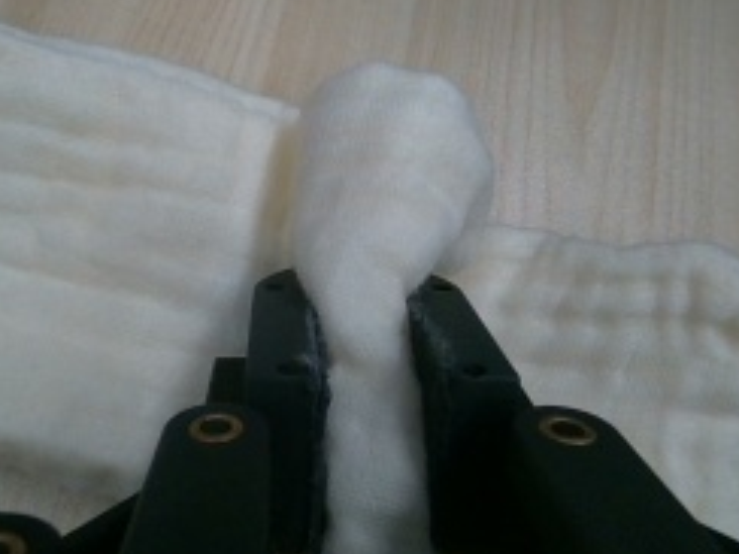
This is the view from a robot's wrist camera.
* **the spot at [543, 416] range from camera:** 7.4 cm
* **the cloth near [386, 168] camera range:** 10.2 cm
* **distance from camera to the spot at [83, 137]:** 12.0 cm
* **distance between the cloth near [386, 168] and the spot at [77, 476]:** 6.9 cm
